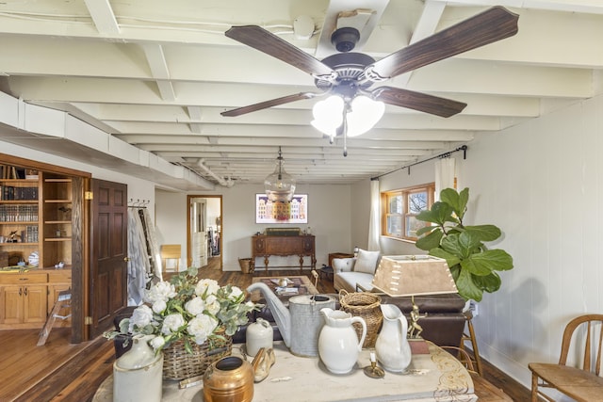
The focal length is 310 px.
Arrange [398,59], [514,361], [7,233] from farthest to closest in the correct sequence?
[7,233] → [514,361] → [398,59]

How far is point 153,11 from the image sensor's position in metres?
1.27

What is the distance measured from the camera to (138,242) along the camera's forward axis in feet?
15.1

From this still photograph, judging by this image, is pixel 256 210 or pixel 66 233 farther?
pixel 256 210

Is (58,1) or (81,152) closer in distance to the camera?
(58,1)

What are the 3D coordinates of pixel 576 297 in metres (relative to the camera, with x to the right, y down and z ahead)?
(1.96, 0.69, 2.18)

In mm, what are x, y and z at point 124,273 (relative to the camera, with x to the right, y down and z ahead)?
(-2351, 966, 4070)

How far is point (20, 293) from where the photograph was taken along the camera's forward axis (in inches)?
142

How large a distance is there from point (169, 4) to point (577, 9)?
1591mm

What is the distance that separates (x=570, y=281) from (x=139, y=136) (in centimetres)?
391

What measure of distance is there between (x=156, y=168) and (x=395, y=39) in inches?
135

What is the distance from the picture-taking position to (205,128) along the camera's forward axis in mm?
2812

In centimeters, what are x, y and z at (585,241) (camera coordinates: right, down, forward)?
(196, 28, 211)

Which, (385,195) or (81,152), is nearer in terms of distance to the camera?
(81,152)

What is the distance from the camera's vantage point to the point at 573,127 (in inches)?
86.8

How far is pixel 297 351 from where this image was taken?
4.68 feet

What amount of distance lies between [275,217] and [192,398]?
639 cm

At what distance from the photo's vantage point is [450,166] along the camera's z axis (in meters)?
3.49

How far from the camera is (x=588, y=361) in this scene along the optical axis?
2.01 m

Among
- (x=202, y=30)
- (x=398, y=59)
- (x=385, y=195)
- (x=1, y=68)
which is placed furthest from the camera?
(x=385, y=195)

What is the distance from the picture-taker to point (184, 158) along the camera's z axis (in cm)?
428

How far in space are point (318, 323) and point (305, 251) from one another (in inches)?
222

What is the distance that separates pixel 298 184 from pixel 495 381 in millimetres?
5561
